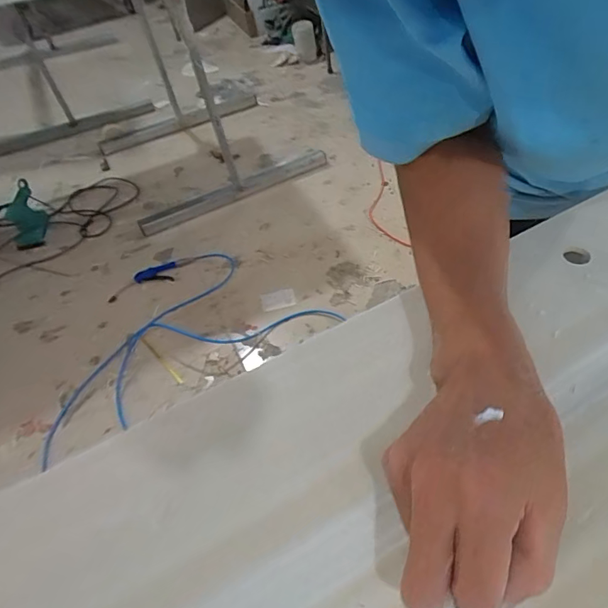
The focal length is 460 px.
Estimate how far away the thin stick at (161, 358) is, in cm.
135.6
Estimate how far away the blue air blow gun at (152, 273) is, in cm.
158.6
